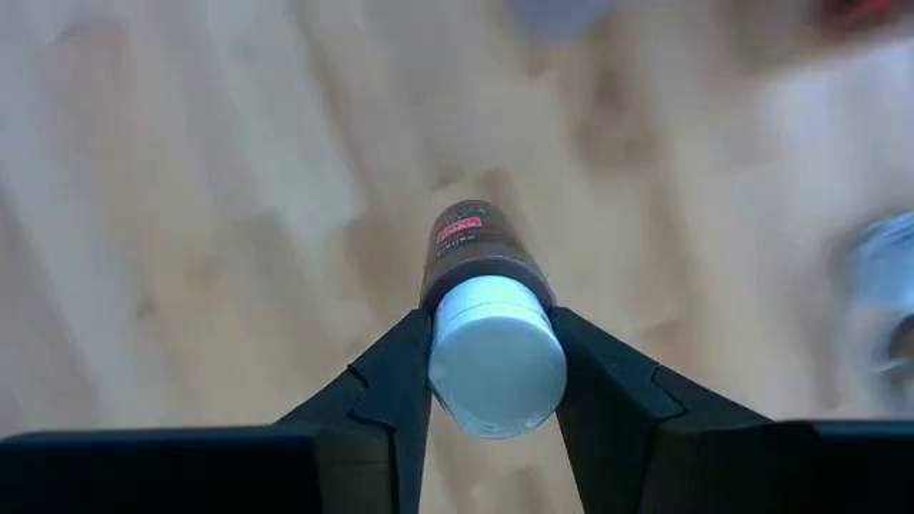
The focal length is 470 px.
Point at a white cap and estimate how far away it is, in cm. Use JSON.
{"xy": [496, 361], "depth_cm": 8.7}
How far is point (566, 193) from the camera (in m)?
0.286
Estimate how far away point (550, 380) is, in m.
0.089
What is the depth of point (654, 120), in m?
0.289
